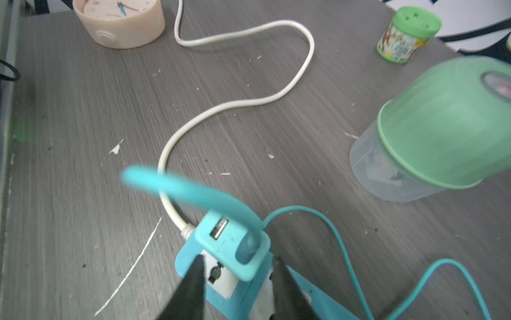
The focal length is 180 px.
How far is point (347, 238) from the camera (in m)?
0.174
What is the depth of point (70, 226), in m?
0.162
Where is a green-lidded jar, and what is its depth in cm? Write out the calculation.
Location: (416, 24)
Edges: (392, 18), (421, 47)
Size in the image = √((421 - 392)² + (47 - 18)²) = 41 px
Physical size ≈ 6.2 cm
Distance from the camera = focal length × physical size / size in the image = 180 × 6.2 / 41 = 27.2 cm
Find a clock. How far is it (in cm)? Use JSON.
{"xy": [121, 23], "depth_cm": 25.8}
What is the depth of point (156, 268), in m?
0.153
